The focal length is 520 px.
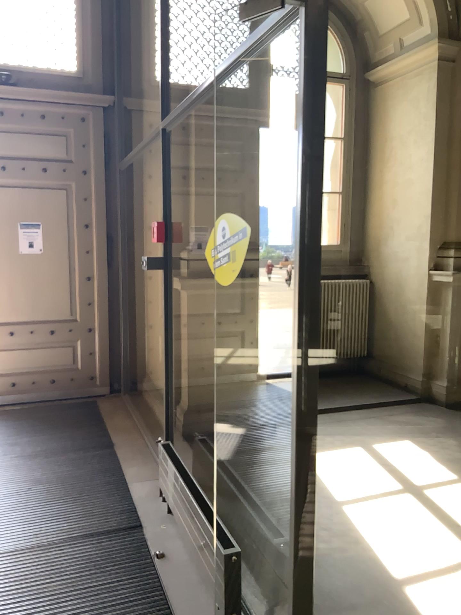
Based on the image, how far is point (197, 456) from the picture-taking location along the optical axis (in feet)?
12.3

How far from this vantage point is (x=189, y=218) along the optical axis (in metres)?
4.24

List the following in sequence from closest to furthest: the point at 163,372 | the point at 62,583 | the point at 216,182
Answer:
the point at 62,583 → the point at 163,372 → the point at 216,182

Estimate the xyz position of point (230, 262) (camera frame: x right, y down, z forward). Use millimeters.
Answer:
(4, -167, 2217)

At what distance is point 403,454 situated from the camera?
3.94 meters

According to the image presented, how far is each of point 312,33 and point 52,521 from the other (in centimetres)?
278

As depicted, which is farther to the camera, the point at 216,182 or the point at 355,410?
the point at 355,410

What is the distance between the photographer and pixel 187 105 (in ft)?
8.77

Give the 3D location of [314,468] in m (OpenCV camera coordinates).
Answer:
(0.59, 1.17, 3.60)

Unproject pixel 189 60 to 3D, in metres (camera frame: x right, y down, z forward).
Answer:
(-0.32, -1.93, 4.14)

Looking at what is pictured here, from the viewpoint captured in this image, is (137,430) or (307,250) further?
(137,430)

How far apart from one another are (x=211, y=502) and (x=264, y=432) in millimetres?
1994

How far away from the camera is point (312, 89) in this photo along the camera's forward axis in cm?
152

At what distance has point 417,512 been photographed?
307cm

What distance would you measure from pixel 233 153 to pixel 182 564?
9.99 feet

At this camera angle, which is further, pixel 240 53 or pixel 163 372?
pixel 163 372

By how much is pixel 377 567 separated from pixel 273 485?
94 cm

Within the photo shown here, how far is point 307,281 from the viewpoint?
159cm

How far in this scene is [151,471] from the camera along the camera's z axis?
11.6 ft

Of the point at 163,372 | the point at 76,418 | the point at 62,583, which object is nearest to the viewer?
the point at 62,583

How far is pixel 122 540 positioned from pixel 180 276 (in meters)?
2.08

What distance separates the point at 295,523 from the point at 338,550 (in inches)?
43.7

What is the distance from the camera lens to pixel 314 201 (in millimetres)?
1574
